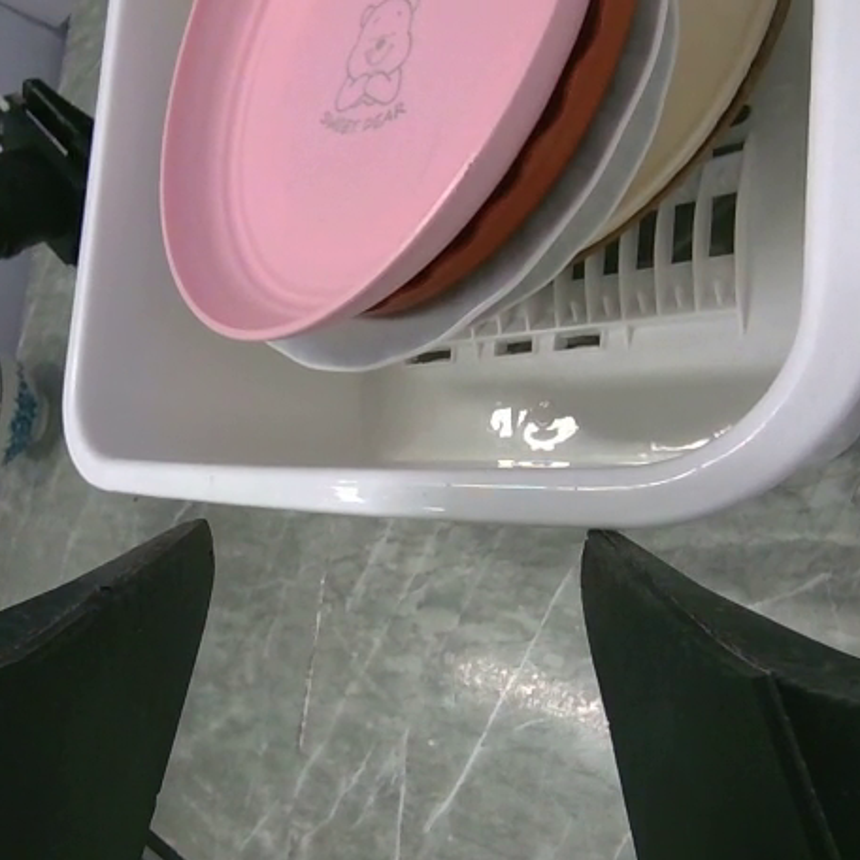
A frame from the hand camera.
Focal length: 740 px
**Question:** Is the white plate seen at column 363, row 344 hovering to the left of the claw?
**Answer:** Yes

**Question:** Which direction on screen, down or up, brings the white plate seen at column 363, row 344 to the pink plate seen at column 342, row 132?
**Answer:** Up

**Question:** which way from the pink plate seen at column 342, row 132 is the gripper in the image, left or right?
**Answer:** Right

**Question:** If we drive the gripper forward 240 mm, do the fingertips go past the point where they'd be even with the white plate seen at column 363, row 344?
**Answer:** Yes

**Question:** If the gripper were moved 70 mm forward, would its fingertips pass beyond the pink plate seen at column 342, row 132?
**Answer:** No

